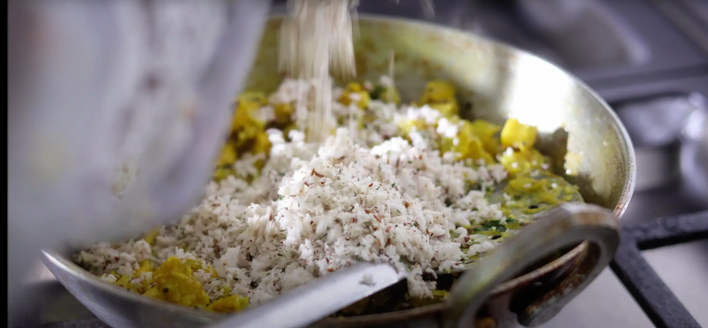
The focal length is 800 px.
between the spot at 458,141 and the spot at 256,249 which is further from camera
A: the spot at 458,141
B: the spot at 256,249
A
Please estimate how far the shredded white coconut pile at 325,211 lies from the spot at 458,141.
A: 8.6 in
B: 4.1 in
C: 2.8 in
D: 5.9 in
B
Quick one: depth of the shredded white coconut pile?
A: 12.6 in
B: 23.3 in
A
Camera distance of the spot at 152,101?
A: 22.7 in
B: 41.8 in
C: 12.3 in
C
In three-dimensional space, how far apart are the spot at 256,249 and the spot at 152,101?
A: 12.3 in
B: 2.9 in
C: 5.9 in
D: 1.4 in
B
What distance is the spot at 200,126 from the camera at?
A: 13.8 in
B: 9.6 in
A
